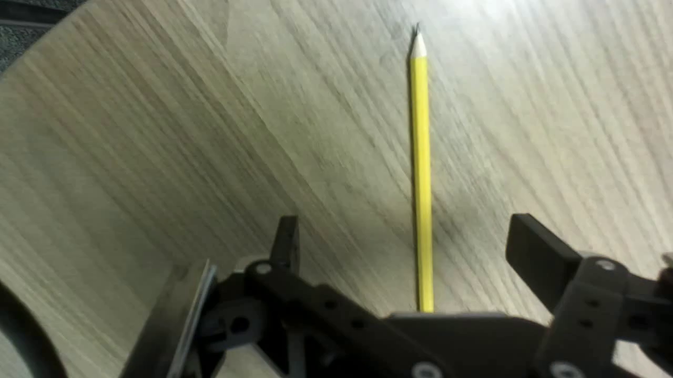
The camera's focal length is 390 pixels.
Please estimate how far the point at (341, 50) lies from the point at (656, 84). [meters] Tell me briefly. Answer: Estimated: 0.152 m.
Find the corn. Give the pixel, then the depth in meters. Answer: This photo doesn't show any corn.
